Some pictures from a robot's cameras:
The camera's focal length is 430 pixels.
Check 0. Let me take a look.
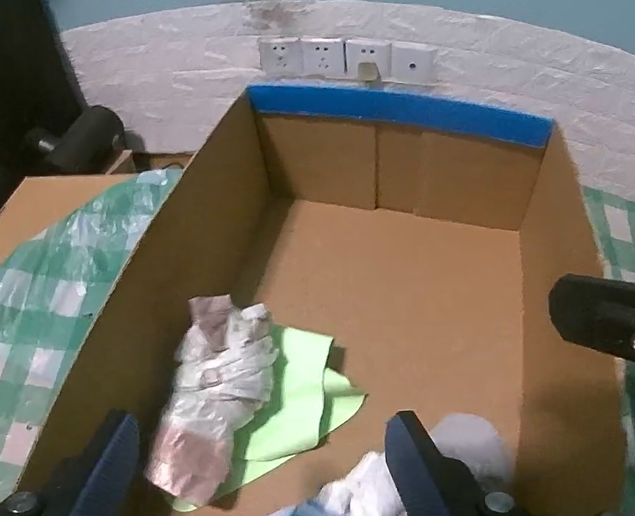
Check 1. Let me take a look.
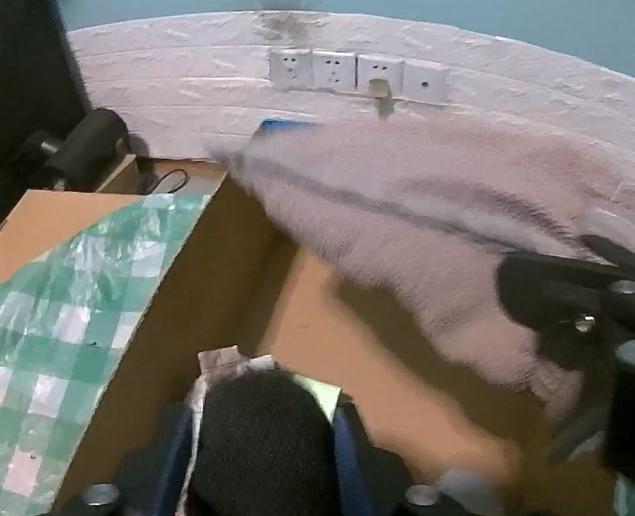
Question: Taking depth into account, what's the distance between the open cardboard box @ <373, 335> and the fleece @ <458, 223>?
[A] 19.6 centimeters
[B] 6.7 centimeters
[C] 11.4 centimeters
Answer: A

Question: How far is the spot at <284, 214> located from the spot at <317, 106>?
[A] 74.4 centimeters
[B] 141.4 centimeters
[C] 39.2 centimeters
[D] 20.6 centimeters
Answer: A

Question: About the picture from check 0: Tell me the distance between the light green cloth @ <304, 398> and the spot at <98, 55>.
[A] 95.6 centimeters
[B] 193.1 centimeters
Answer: A

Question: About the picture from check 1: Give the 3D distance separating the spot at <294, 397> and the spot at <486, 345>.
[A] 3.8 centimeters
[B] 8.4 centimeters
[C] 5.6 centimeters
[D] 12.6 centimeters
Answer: C

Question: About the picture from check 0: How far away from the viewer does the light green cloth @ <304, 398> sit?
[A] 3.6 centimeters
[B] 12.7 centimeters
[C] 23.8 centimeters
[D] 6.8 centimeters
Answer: C

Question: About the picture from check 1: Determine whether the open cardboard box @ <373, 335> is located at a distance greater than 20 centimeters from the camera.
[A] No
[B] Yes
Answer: B

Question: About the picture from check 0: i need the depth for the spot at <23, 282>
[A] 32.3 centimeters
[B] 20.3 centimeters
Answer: A

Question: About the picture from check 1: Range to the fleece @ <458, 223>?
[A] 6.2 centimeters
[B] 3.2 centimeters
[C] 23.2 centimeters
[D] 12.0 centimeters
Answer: D

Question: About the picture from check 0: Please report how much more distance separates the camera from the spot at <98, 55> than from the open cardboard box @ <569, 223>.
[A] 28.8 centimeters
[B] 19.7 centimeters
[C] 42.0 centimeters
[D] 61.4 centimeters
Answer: D

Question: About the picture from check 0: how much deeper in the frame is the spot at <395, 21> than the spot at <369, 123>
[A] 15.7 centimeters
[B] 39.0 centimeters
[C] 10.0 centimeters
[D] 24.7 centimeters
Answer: B

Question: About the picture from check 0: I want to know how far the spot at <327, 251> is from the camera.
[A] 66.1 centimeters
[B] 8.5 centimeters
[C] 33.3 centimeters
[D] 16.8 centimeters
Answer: C

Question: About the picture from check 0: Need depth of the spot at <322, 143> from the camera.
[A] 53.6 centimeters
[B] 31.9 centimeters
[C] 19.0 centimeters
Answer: B

